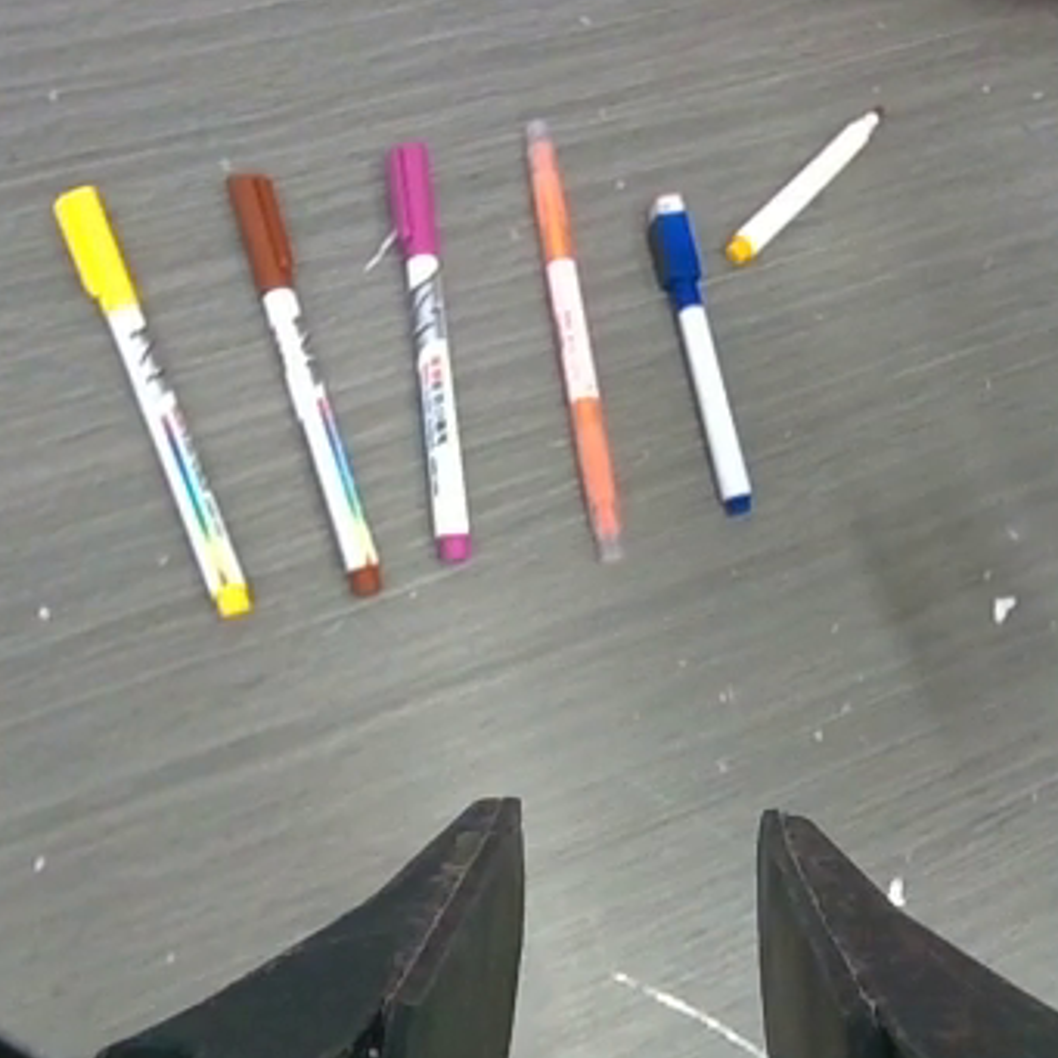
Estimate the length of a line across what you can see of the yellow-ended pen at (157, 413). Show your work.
True size ≈ 14.1 cm
Endpoints: (71, 190), (236, 615)
Apparent size = √((236 − 71)² + (615 − 190)²) = 456 px
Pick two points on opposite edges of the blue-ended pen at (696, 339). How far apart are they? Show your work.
True size ≈ 11.0 cm
Endpoints: (661, 197), (740, 513)
Apparent size = √((740 − 661)² + (513 − 197)²) = 326 px
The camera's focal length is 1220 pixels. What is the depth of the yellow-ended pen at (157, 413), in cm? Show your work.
Distance from the camera = focal length × true size / apparent size = 1220 × 14.1 / 456 = 37.7 cm
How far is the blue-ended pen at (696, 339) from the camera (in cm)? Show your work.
Distance from the camera = focal length × true size / apparent size = 1220 × 11.0 / 326 = 41.2 cm
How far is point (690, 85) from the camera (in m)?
0.429
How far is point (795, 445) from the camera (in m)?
0.415
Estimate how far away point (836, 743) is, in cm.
40.1
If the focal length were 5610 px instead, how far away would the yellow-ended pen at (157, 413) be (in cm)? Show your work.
Distance from the camera = focal length × true size / apparent size = 5610 × 14.1 / 456 = 173.5 cm
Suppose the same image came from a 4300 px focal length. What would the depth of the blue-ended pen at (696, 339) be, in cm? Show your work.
Distance from the camera = focal length × true size / apparent size = 4300 × 11.0 / 326 = 145.1 cm
